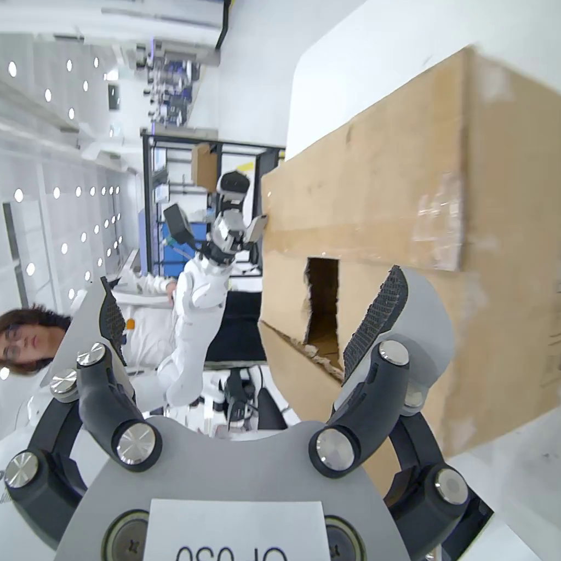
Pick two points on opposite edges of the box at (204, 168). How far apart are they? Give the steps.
Actual size ~ 23.5 cm
Endpoints: (204, 143), (204, 188)
Apparent size = 188 - 143 = 45 px
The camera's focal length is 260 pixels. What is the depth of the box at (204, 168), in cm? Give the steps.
Distance = focal length * actual size / apparent size = 260 * 23.5 / 45 = 135.8 cm
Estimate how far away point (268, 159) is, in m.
1.616
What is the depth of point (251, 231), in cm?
42.7
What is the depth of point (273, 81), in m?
2.287
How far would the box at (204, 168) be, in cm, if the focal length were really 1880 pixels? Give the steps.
Distance = focal length * actual size / apparent size = 1880 * 23.5 / 45 = 981.8 cm
